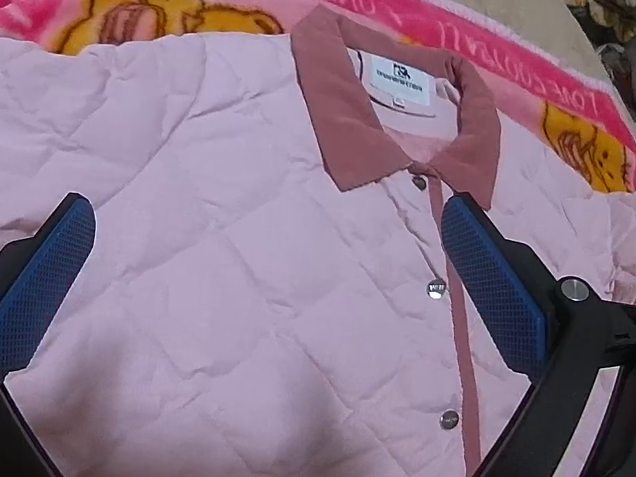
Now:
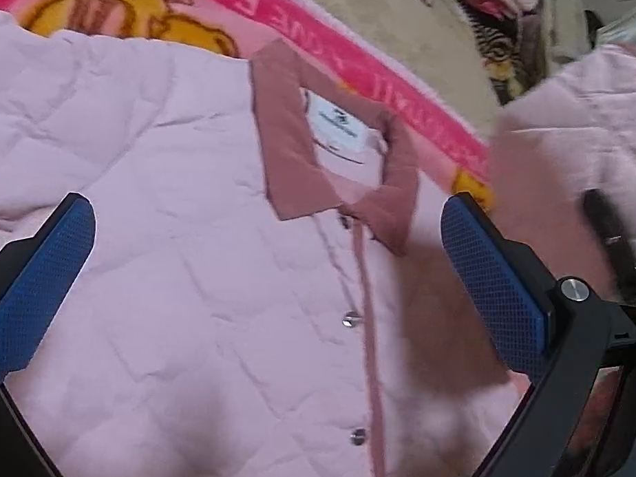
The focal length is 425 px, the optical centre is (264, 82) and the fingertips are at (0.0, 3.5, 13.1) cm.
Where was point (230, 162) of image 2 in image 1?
[277, 139]
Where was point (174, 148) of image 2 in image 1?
[213, 135]
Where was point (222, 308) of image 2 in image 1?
[279, 293]
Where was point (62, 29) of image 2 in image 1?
[90, 45]
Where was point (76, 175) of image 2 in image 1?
[109, 179]
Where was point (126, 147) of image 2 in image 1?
[160, 143]
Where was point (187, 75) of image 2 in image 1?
[221, 61]
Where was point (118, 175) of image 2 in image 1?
[154, 172]
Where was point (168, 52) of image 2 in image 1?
[199, 43]
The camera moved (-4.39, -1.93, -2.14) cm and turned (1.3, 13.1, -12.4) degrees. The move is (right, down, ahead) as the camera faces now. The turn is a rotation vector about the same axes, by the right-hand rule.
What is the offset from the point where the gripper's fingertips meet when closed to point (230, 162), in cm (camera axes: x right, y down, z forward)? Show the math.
In image 1: (277, 139)
Lens distortion: small
With the camera's turn undone = (277, 139) rotated by (-1.3, -13.1, 12.4) degrees = (165, 141)
Disparity in x = 165 - 230 = -65 px
Pixels from centre = 165 - 264 = -99 px
Depth = (focal length × move right - pixels from centre × move ahead) / disparity = (425 × (-4.39) - (-99) × (-2.14)) / (-65) = (-1865.75 - 211.86) / (-65) = -2077.61 / (-65) = 32.0 cm
Right of the camera = (x - centre x) × depth / focal length = (230 - 264) × 32.0 / 425 = -2.6 cm
Down from the camera = (y - centre y) × depth / focal length = (162 - 82) × 32.0 / 425 = 6.0 cm
From the fingertips = (right, down, depth) - fingertips = (-2.6, 6.0, 32.0) - (0.0, 3.5, 13.1) = (-2.6, 2.5, 18.9) cm
Between the fingers? no
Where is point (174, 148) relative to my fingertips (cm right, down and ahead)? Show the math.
In image 1: (213, 135)
Lens distortion: small
With the camera's turn undone = (213, 135) rotated by (-1.3, -13.1, 12.4) degrees = (98, 124)
Disparity in x = 98 - 174 = -76 px
Pixels from centre = 98 - 264 = -166 px
Depth = (focal length × move right - pixels from centre × move ahead) / disparity = (425 × (-4.39) - (-166) × (-2.14)) / (-76) = (-1865.75 - 355.24) / (-76) = -2220.99 / (-76) = 29.2 cm
Right of the camera = (x - centre x) × depth / focal length = (174 - 264) × 29.2 / 425 = -6.2 cm
Down from the camera = (y - centre y) × depth / focal length = (148 - 82) × 29.2 / 425 = 4.5 cm
From the fingertips = (right, down, depth) - fingertips = (-6.2, 4.5, 29.2) - (0.0, 3.5, 13.1) = (-6.2, 1.0, 16.1) cm
Between the fingers? no
